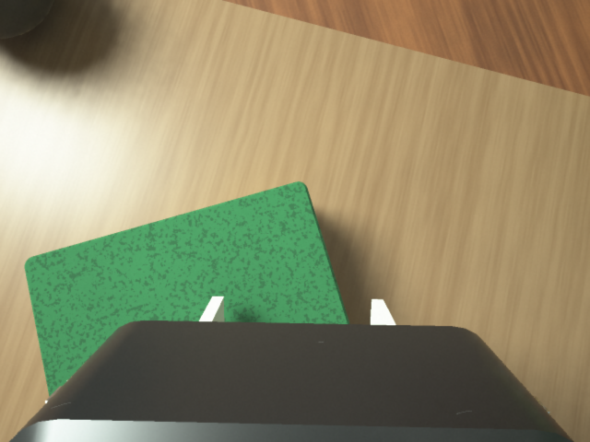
- From the camera, how far is the sponge located at x=183, y=274?
- 0.141m
- What is the distance between the camera and the surface at x=252, y=213?
- 0.146m
- When you look at this photo, can you tell me which of the two, the surface at x=571, y=305 or the surface at x=251, y=295, is positioned farther away from the camera that took it?
- the surface at x=571, y=305
- Distance of the surface at x=564, y=58 from the lens?
- 0.203m
